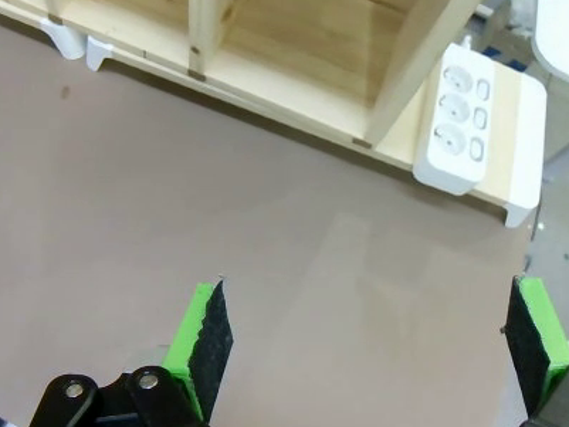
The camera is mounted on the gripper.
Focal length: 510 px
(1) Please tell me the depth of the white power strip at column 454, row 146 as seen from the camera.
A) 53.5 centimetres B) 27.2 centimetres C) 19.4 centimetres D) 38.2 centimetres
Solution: A) 53.5 centimetres
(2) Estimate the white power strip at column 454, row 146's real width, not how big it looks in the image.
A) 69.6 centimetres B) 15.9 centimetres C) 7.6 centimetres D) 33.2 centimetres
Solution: C) 7.6 centimetres
